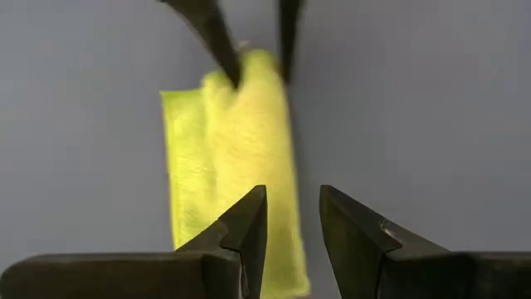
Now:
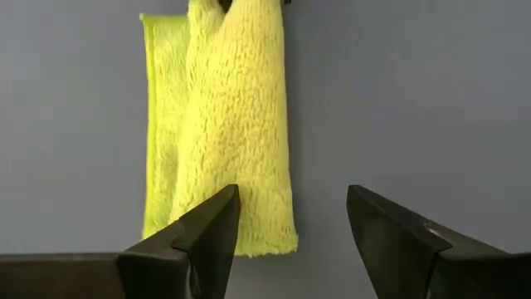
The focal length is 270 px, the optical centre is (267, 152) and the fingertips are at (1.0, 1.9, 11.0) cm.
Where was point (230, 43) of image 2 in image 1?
[243, 116]
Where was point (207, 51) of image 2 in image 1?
[222, 121]
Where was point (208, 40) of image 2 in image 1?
[223, 112]
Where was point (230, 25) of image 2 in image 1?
[241, 101]
